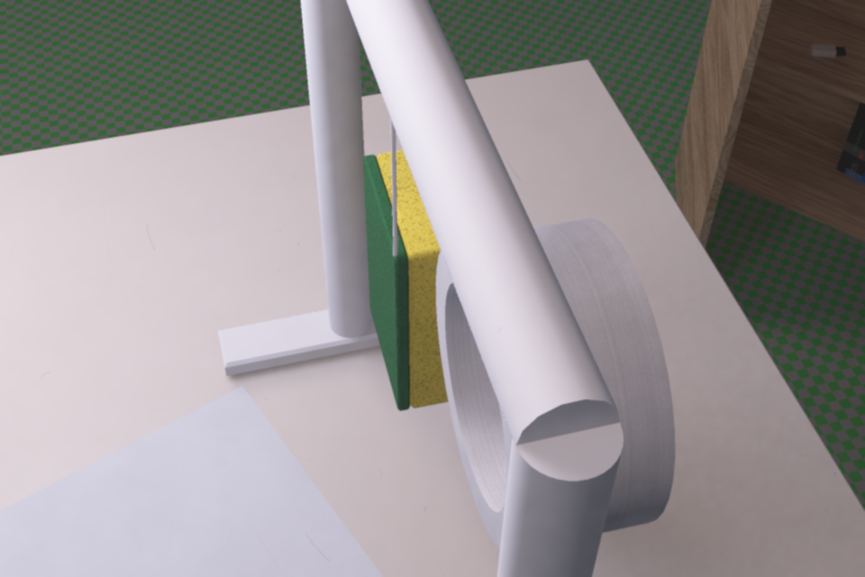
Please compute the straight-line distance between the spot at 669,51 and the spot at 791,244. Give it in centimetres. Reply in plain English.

Around 61 cm, point to point.

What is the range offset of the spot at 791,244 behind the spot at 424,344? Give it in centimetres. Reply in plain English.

Depth difference is 156 cm.

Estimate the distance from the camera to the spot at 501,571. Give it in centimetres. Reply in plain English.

31 cm from the camera.

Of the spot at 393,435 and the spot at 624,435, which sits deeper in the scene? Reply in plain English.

The spot at 393,435.

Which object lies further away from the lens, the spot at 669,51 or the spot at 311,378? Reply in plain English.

The spot at 669,51, I'd say.

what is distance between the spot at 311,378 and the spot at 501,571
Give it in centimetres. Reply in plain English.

Looks like 38 cm.

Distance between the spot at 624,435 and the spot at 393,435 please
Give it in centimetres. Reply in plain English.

It's about 34 cm.

